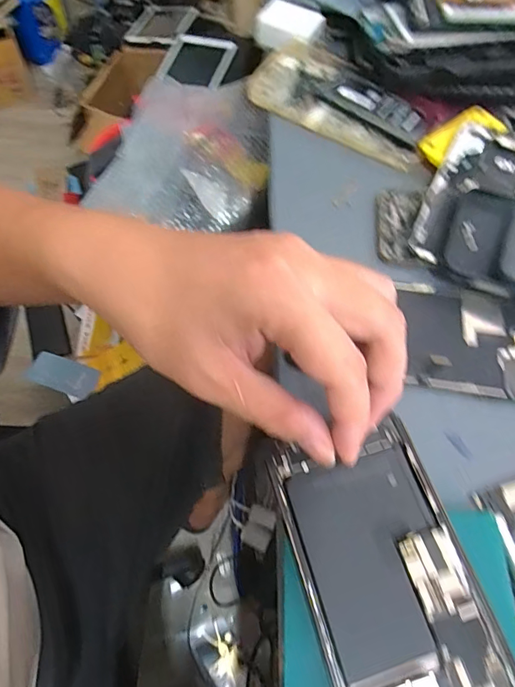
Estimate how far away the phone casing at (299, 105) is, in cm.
37.3
